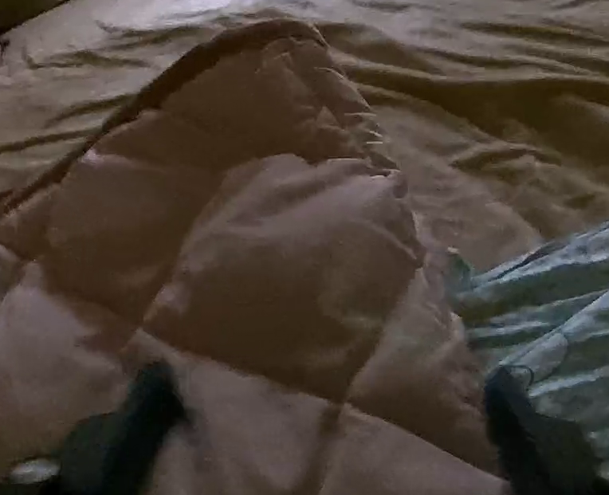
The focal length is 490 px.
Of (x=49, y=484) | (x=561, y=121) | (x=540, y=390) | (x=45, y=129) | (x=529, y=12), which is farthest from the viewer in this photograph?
(x=45, y=129)

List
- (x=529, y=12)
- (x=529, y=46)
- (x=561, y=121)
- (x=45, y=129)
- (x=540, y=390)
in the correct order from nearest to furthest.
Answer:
1. (x=540, y=390)
2. (x=561, y=121)
3. (x=529, y=46)
4. (x=529, y=12)
5. (x=45, y=129)

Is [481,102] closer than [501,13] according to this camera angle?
Yes

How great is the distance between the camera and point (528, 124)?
312 mm

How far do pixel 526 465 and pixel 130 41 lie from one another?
2.684 feet

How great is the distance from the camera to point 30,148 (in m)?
0.52

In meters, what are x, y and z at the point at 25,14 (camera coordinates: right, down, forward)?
(-1.037, -0.847, 1.436)

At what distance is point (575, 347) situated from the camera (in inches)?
7.12

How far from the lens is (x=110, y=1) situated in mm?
1133

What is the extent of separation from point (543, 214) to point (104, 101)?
19.91 inches

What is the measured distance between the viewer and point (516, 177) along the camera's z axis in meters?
0.28

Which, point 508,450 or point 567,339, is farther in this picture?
point 567,339

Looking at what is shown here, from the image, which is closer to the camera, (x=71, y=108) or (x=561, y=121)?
(x=561, y=121)

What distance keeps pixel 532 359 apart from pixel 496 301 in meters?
0.04

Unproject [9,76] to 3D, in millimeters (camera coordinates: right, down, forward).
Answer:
(-643, -365, 873)

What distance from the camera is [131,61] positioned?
0.64 m

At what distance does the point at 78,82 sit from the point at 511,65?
0.60 meters

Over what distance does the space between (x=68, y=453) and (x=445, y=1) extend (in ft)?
1.95

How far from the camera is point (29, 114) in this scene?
0.62m

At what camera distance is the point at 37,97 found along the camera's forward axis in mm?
668

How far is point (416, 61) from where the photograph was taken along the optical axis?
40.0 cm

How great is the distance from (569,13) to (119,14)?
90.1cm

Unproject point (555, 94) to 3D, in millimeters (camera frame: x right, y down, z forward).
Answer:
(189, -116, 322)
